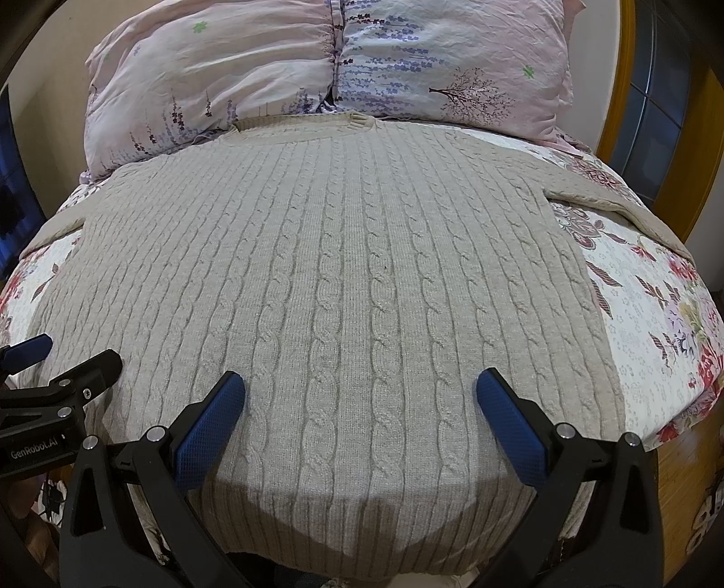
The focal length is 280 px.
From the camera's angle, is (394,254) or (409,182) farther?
(409,182)

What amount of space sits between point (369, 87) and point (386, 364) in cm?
40.8

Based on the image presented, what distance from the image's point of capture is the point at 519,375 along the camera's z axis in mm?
111

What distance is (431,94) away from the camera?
345 mm

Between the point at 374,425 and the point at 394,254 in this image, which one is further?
the point at 394,254

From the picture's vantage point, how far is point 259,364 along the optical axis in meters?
0.117

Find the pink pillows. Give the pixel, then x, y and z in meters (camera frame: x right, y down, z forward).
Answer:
[317, 68], at (-0.066, -0.339, 0.313)

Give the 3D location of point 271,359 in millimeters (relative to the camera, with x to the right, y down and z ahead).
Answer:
(-40, 29, 118)

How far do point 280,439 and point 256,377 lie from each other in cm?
3.0

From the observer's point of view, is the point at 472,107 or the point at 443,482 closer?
the point at 443,482

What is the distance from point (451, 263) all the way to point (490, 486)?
0.118 meters

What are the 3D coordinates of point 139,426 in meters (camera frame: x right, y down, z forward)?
(-0.105, 0.063, 0.090)

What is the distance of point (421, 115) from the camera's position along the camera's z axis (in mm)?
379

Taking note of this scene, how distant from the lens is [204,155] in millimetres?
288

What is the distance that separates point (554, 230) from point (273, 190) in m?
0.227

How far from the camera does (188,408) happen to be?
0.256 feet

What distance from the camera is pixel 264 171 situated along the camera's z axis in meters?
0.238

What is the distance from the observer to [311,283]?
0.146m
